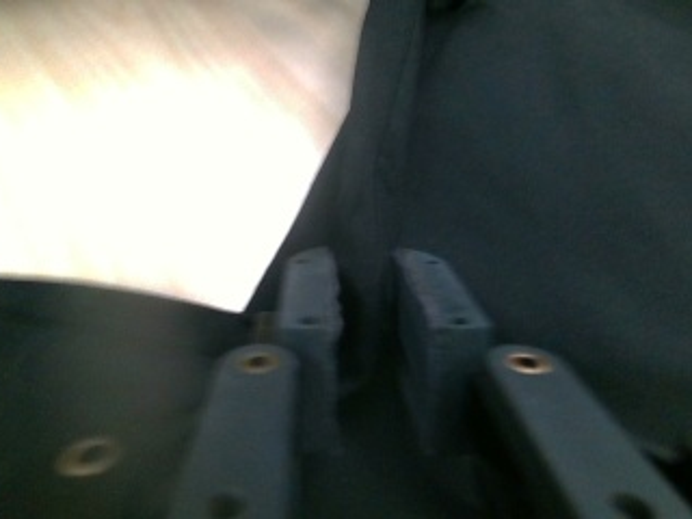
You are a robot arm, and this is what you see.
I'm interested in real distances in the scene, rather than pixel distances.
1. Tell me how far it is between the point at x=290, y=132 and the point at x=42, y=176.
~0.078 meters
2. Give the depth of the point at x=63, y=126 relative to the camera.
~0.148 meters
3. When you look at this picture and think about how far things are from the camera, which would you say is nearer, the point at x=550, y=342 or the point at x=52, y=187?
The point at x=550, y=342
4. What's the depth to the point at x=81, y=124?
~0.149 meters
